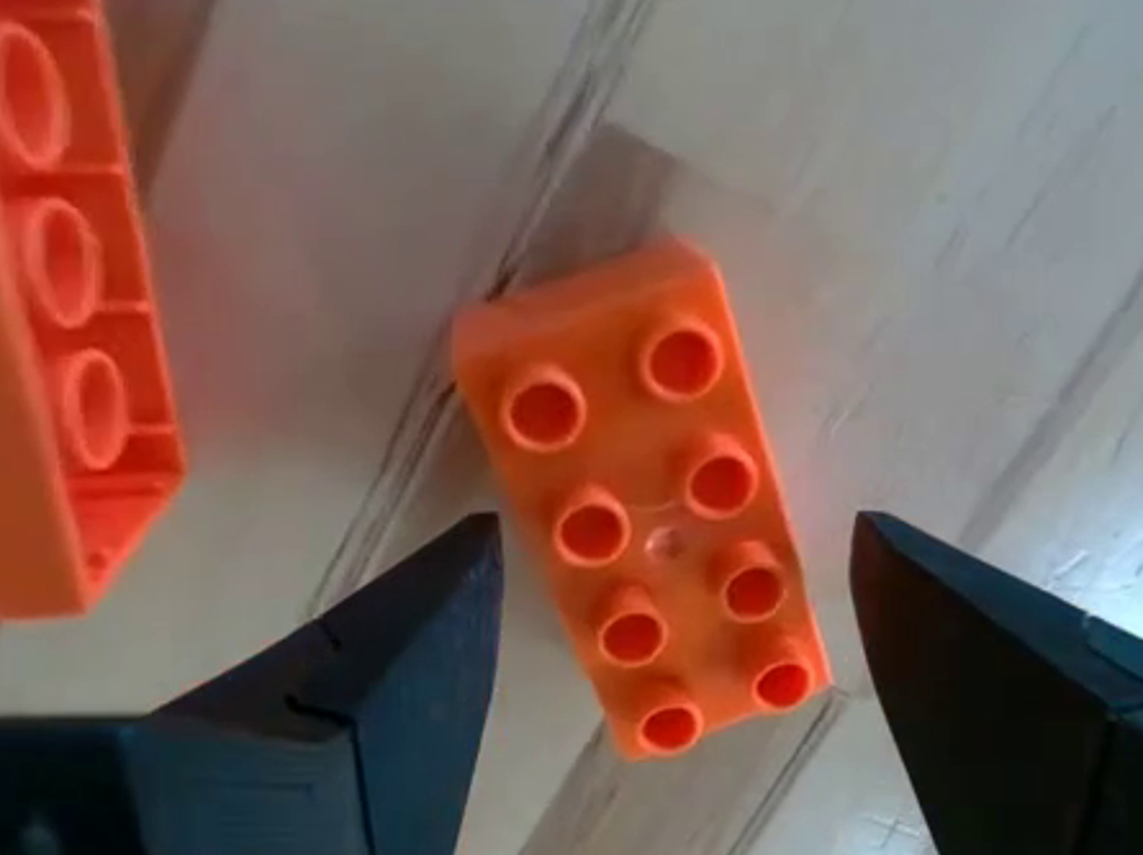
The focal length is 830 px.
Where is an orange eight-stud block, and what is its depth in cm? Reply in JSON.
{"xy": [604, 381], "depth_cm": 9.3}
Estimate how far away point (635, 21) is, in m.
0.10
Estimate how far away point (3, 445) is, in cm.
7.6
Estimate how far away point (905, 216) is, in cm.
11.5
